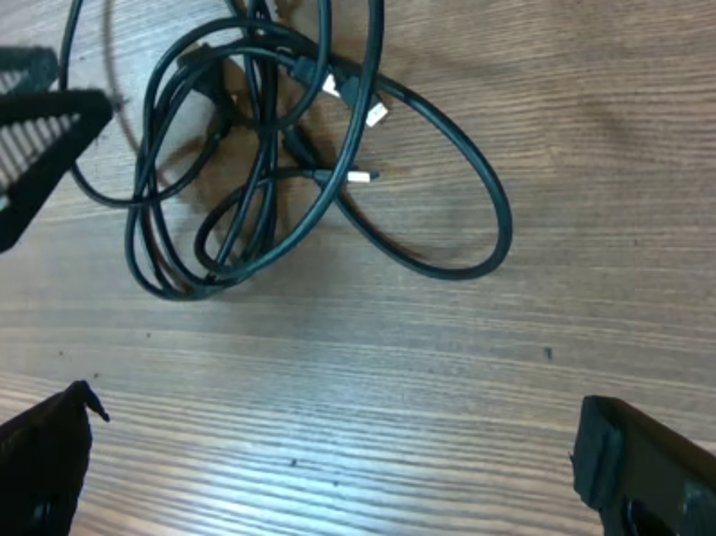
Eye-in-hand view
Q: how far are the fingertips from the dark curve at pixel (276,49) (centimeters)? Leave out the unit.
24
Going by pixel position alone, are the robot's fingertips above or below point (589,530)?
above
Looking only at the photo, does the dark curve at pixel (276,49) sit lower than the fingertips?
no
